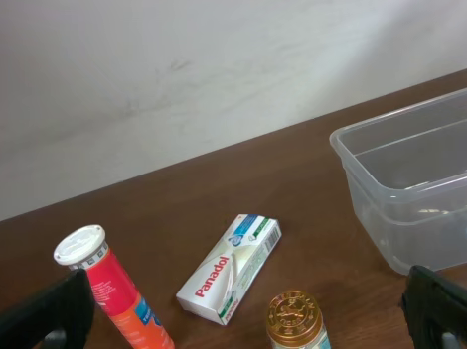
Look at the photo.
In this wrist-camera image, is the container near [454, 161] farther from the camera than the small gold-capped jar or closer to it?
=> farther
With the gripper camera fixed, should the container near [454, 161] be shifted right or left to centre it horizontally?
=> left
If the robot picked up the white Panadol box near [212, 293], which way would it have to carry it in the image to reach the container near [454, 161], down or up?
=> up
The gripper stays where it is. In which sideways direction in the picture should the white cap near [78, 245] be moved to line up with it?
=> right
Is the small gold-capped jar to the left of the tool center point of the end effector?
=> No.
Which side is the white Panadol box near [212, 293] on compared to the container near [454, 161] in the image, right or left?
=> left
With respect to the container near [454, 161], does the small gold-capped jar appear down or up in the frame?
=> down
